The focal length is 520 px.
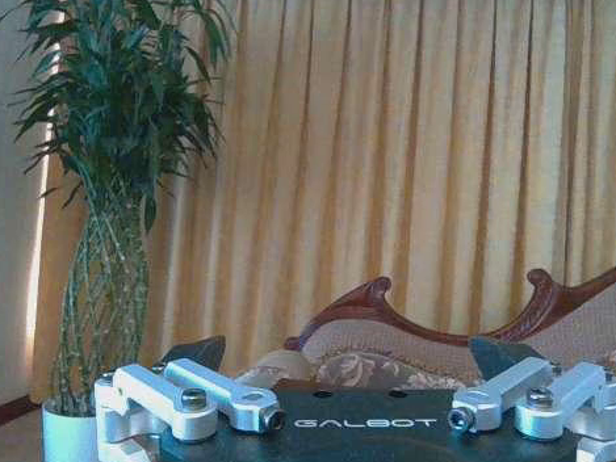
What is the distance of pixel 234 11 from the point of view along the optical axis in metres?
2.598

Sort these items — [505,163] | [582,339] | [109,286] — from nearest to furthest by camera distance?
1. [582,339]
2. [109,286]
3. [505,163]

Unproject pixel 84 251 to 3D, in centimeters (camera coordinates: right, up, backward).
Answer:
(-81.2, -7.4, -190.0)

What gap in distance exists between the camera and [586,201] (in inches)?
90.14

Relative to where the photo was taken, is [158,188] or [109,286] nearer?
[109,286]

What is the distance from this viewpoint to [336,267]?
2491 millimetres

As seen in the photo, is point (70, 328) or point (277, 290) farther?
point (277, 290)

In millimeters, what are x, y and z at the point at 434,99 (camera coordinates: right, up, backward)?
(593, 621, -2409)

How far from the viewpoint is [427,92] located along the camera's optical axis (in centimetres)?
241.9

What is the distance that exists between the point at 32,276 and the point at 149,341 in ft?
2.329

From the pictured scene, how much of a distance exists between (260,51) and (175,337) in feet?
4.810

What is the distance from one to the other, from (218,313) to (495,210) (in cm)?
140.1

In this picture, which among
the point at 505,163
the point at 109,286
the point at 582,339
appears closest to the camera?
the point at 582,339

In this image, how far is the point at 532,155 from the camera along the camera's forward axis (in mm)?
2302

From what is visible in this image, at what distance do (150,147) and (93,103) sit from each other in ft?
0.787

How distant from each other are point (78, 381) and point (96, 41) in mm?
1289

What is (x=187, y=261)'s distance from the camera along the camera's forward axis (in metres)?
2.590

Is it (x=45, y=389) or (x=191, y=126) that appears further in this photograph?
(x=45, y=389)

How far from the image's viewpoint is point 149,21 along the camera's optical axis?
6.660 feet

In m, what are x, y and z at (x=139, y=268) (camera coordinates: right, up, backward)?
(-0.647, -0.144, -2.010)

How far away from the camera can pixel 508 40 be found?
7.723 ft

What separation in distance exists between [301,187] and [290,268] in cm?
40.0

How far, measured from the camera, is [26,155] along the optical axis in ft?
8.306
